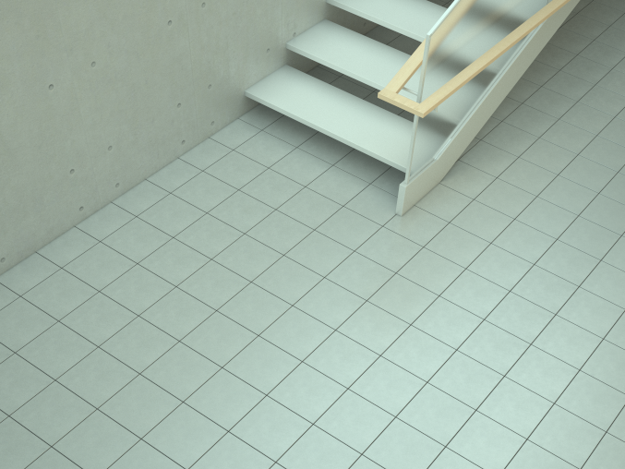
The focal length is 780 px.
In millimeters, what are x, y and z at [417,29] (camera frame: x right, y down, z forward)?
(771, -1416, 6426)

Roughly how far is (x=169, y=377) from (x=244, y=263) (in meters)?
1.02

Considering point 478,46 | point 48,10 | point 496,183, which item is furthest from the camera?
point 496,183

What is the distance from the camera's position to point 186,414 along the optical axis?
416 centimetres

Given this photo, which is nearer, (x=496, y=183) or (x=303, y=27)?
(x=496, y=183)

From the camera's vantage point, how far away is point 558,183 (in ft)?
19.4

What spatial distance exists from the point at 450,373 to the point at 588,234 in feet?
5.42

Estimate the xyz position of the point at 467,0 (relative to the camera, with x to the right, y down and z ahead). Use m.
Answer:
(0.89, -1.27, 5.09)

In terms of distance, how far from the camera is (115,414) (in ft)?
13.6

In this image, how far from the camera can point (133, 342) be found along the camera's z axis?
4.56m

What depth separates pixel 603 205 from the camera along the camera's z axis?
5.73 m

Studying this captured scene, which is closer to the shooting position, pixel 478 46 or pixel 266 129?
pixel 478 46

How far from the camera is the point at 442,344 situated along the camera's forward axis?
4.63 metres

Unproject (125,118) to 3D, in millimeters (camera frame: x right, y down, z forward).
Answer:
(-1169, -678, 5399)

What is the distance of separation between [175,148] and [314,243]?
1.29m

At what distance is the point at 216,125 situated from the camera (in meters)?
6.18

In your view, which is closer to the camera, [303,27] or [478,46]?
[478,46]

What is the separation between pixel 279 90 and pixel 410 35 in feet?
3.38

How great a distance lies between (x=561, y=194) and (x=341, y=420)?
2605 mm

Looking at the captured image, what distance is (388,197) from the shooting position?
5705 millimetres

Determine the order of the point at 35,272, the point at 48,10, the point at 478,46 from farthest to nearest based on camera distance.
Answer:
the point at 478,46 > the point at 35,272 > the point at 48,10

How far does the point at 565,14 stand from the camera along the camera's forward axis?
6503 millimetres

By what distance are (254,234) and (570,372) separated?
218 cm
